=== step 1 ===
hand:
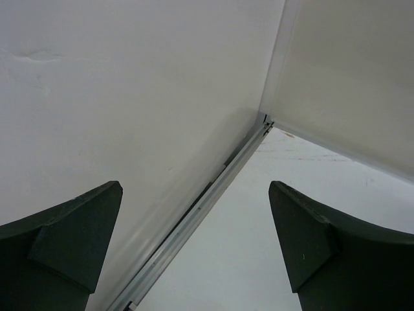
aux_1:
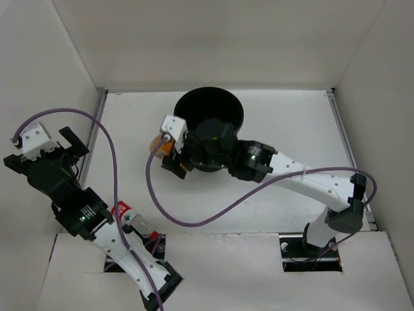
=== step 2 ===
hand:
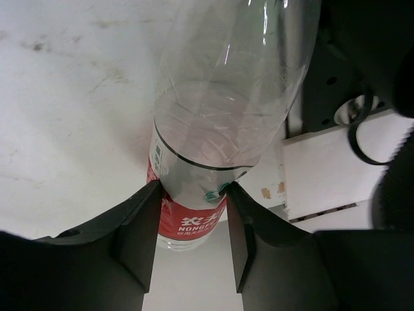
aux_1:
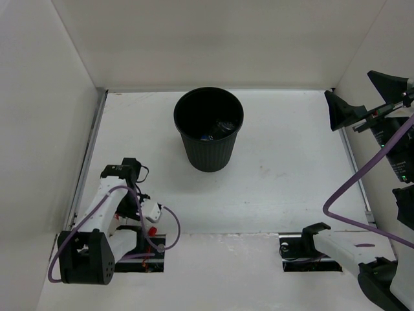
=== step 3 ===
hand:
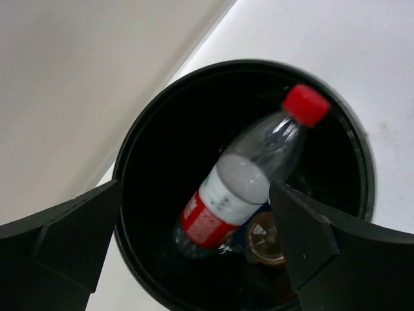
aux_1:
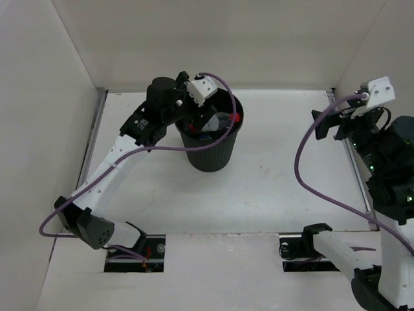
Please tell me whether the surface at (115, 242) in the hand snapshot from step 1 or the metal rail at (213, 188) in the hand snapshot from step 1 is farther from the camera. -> the metal rail at (213, 188) in the hand snapshot from step 1
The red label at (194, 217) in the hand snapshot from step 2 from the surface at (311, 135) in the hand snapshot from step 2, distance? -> 0.125 m
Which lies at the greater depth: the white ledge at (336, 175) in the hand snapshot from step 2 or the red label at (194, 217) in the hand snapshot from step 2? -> the white ledge
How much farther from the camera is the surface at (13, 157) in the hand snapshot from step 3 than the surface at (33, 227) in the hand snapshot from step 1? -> 0.389 m
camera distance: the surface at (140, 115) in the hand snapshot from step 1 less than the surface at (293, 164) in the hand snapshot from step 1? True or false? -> true
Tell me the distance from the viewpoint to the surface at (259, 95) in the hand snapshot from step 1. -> 0.774 m
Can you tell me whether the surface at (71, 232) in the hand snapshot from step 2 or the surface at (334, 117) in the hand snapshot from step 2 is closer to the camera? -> the surface at (71, 232) in the hand snapshot from step 2
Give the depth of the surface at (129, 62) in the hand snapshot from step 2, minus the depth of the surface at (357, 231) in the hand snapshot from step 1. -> 0.061 m
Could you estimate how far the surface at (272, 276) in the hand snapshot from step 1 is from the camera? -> 0.497 m
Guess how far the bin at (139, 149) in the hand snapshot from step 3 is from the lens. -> 0.286 m
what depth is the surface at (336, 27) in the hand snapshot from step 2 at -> 0.128 m
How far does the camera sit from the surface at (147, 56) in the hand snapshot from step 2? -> 0.136 m
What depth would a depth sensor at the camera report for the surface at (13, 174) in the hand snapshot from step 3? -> 0.482 m
